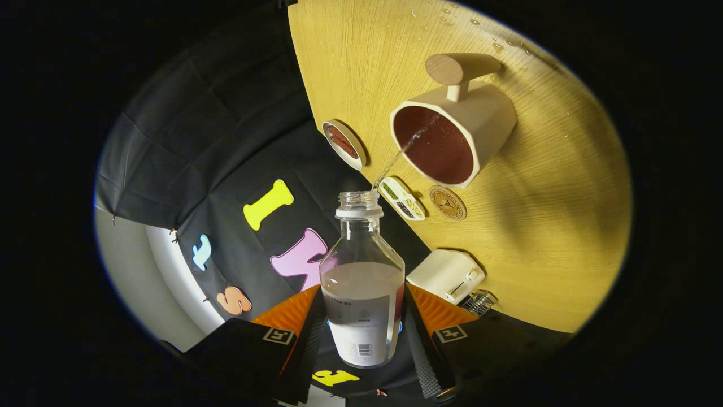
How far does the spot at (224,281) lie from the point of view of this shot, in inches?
29.7 in or so.
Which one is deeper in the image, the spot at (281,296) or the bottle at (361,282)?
My answer is the spot at (281,296).
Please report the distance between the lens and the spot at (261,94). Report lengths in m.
Somewhere near 0.616 m.
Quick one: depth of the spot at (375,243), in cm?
Depth: 12.2 cm.
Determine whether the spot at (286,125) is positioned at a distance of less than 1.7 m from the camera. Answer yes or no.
Yes.
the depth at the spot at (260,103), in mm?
The camera is 663 mm from the spot at (260,103).
